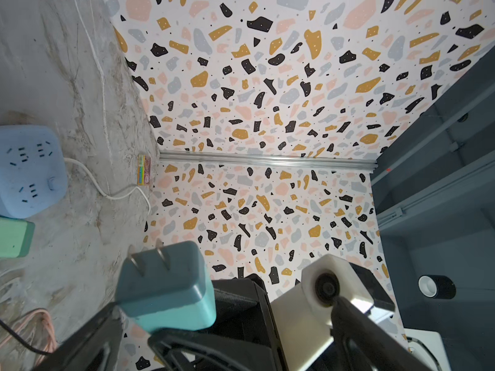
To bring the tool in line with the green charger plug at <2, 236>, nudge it left.
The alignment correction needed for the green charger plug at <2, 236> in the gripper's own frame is 9.4 inches to the left and 2.0 inches down.
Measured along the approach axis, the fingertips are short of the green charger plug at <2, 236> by 4.7 inches.
